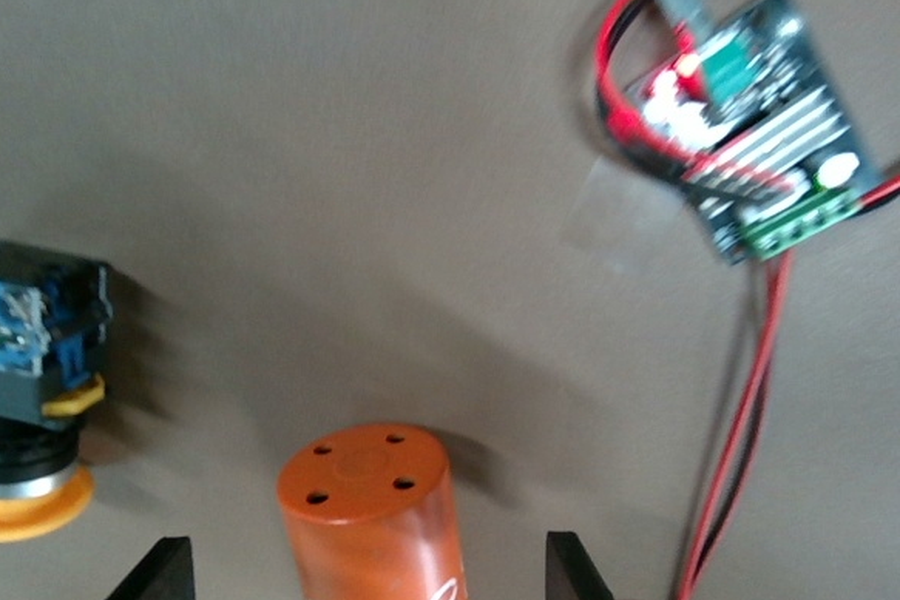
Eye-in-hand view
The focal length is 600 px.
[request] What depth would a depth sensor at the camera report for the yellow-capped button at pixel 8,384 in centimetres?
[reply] about 15.4 centimeters
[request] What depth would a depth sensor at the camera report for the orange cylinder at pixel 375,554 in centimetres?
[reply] about 14.2 centimeters
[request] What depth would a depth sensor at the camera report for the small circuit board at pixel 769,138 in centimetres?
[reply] about 12.5 centimeters
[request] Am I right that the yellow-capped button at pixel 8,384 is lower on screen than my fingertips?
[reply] no
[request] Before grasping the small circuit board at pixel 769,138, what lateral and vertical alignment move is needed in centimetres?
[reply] 8.6 centimeters to the right; 10.4 centimeters up
